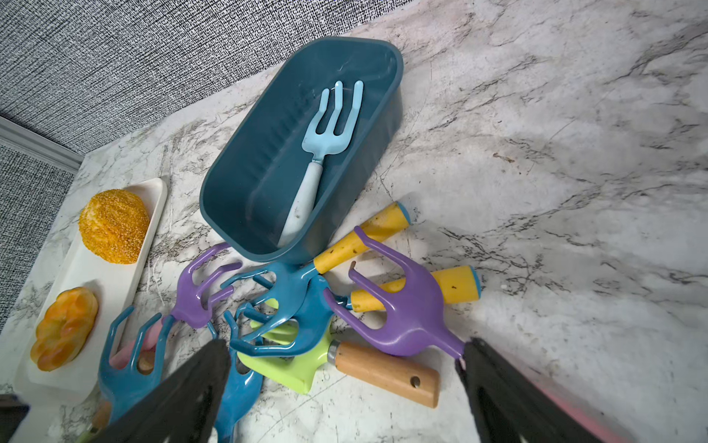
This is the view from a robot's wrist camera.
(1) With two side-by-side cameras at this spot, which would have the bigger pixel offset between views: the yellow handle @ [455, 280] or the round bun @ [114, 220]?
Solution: The yellow handle
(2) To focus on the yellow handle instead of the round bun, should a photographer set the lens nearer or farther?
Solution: Nearer
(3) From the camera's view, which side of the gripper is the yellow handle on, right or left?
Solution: Right
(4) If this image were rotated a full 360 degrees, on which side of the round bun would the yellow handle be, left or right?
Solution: Right
